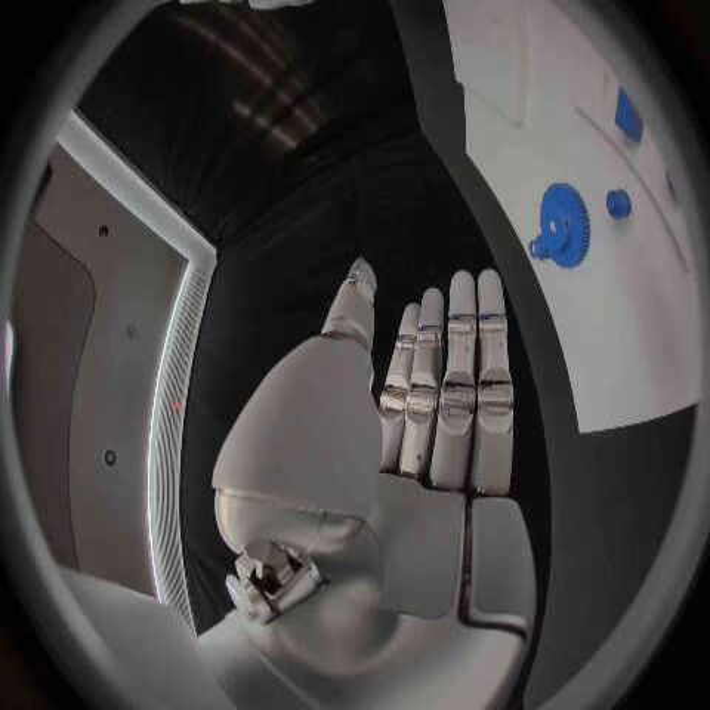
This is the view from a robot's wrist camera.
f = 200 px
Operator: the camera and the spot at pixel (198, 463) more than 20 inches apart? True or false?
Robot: true
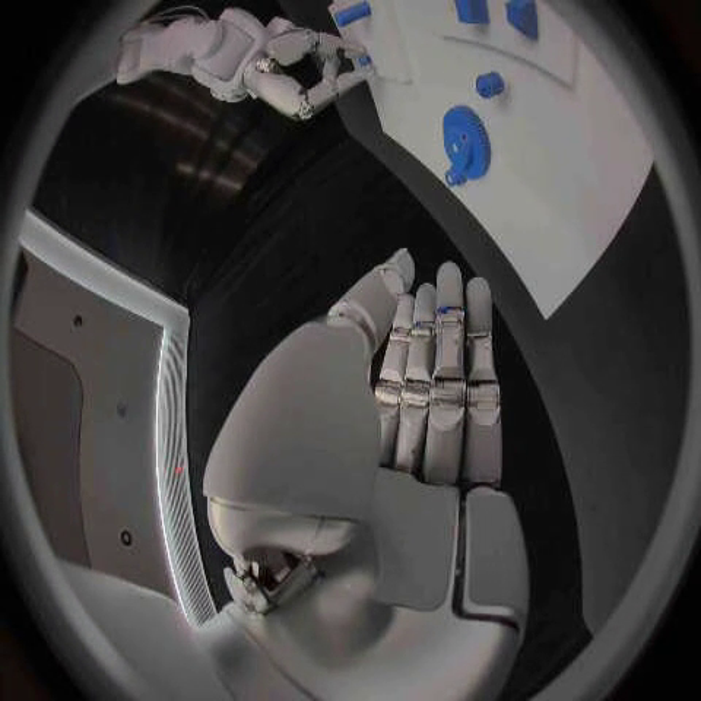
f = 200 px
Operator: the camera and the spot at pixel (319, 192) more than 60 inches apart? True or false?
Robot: false
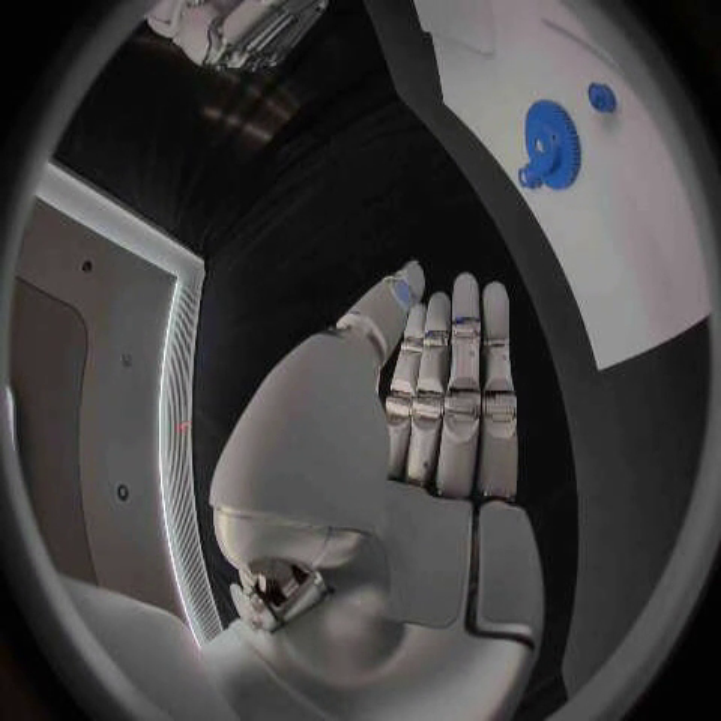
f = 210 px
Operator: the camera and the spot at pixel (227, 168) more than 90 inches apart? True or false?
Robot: false
